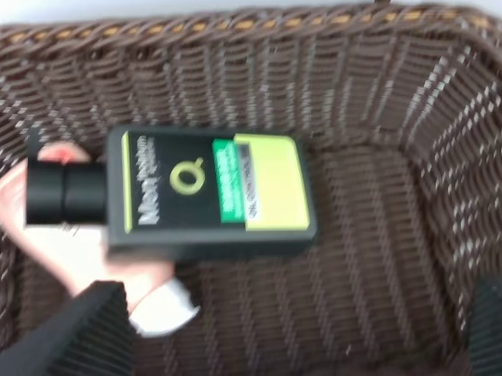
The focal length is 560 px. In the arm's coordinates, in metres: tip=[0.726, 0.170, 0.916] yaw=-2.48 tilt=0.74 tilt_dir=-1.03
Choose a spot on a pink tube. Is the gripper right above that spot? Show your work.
Pink tube: pixel (53, 237)
Spot straight below the gripper: (255, 326)
Gap right in the picture ≈ -0.099 m
Gap up in the picture ≈ 0.042 m
Picture right, in the arm's axes = (cos(yaw), sin(yaw)) = (cos(-2.48), sin(-2.48)) = (-0.789, -0.614)
Picture up, in the arm's axes = (-sin(yaw), cos(yaw)) = (0.614, -0.789)
Move = gap right · picture right + gap up · picture up = -0.099 · (-0.789, -0.614) + 0.042 · (0.614, -0.789) = (0.104, 0.028) m
Target = tip + move = (0.726, 0.170) + (0.104, 0.028) = (0.830, 0.198) m
Length of the move = √(0.104² + 0.028²) = 0.108 m
Lined up (within 0.02 m)? 0.108 ≥ 0.02, so no
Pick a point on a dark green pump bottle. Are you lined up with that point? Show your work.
Dark green pump bottle: pixel (208, 194)
Spot straight below the gripper: (255, 326)
Gap right in the picture ≈ -0.026 m
Gap up in the picture ≈ 0.058 m
Picture right, in the arm's axes = (cos(yaw), sin(yaw)) = (cos(-2.48), sin(-2.48)) = (-0.789, -0.614)
Picture up, in the arm's axes = (-sin(yaw), cos(yaw)) = (0.614, -0.789)
Move = gap right · picture right + gap up · picture up = -0.026 · (-0.789, -0.614) + 0.058 · (0.614, -0.789) = (0.056, -0.030) m
Target = tip + move = (0.726, 0.170) + (0.056, -0.030) = (0.782, 0.140) m
Length of the move = √(0.056² + (-0.030)²) = 0.064 m
Lined up (within 0.02 m)? 0.064 ≥ 0.02, so no
